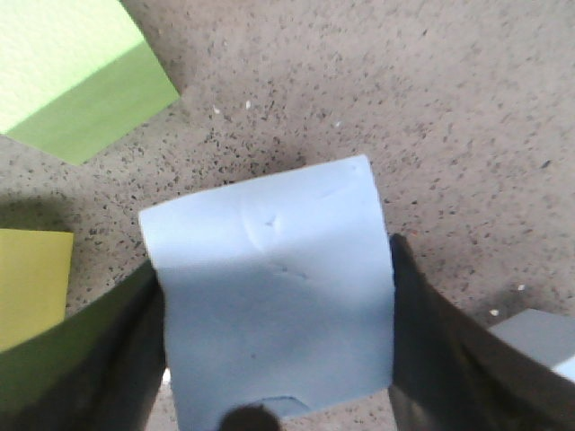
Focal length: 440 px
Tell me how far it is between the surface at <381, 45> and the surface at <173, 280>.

~0.174 m.

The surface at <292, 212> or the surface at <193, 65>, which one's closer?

The surface at <292, 212>.

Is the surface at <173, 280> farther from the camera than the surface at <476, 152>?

No.

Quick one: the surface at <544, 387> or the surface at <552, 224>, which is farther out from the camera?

The surface at <552, 224>.

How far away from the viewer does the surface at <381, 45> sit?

~0.227 m.

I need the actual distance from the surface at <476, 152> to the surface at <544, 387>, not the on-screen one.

~0.174 m.

